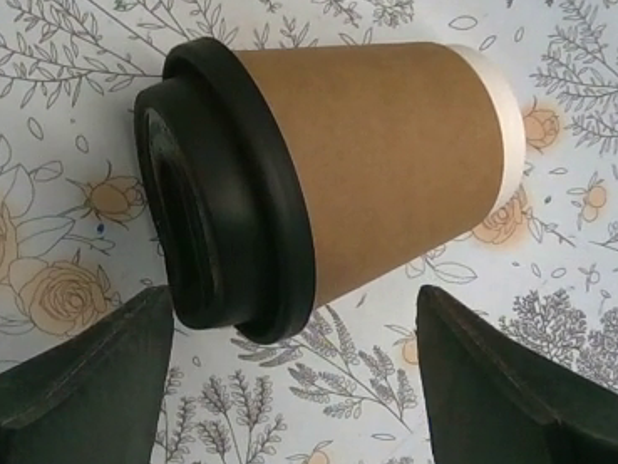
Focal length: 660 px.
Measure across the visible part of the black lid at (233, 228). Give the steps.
Actual size ~ 8.5 cm
Edges: (186, 42), (262, 343)
Size in the image = sqrt((262 - 186)**2 + (343 - 42)**2) = 310 px
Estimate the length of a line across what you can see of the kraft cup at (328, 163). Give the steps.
Actual size ~ 7.2 cm
Edges: (326, 301), (330, 47)
Size in the image = sqrt((330 - 326)**2 + (301 - 47)**2) = 254 px
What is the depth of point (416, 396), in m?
0.28
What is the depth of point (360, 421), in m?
0.27
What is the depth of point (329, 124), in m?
0.17
